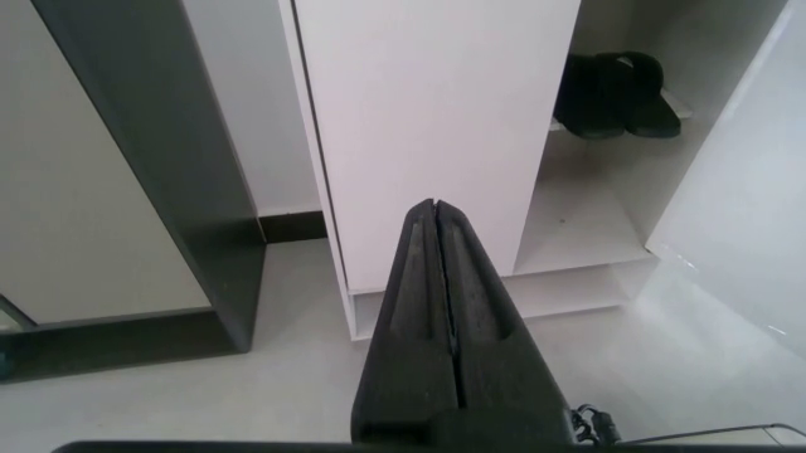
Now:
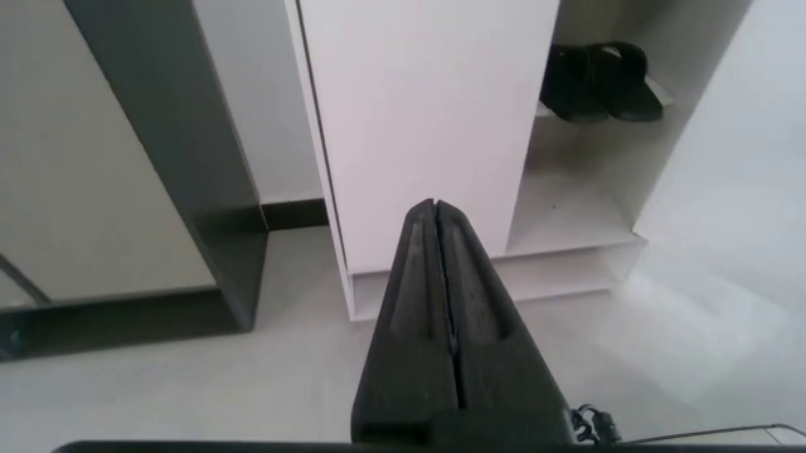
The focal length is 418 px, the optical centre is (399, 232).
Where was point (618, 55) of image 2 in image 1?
[631, 66]
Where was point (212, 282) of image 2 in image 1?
[206, 303]
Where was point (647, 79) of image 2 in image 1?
[663, 92]
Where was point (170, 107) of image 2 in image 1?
[161, 123]
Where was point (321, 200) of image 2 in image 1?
[320, 212]
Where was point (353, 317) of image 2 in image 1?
[354, 337]
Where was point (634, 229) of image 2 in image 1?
[646, 246]
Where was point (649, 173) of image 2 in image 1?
[663, 188]
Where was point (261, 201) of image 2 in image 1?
[258, 214]
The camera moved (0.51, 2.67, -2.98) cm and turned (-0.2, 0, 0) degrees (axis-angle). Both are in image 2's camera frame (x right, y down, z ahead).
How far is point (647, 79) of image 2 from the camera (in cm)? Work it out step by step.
Match in image 1: (663, 92)
Lens distortion: small
Corrected for the turn = (663, 92) rotated by (0.2, 0, 0) degrees = (663, 90)
Parallax in x = 663 - 647 = 16 px
Pixels from centre = 663 - 399 = 264 px
Depth = (focal length · move right - pixels from centre · move ahead) / parallax = (418 · 0.51 - 264 · (-2.98)) / 16 = (213.18 - (-786.72)) / 16 = 999.9 / 16 = 62.5 cm
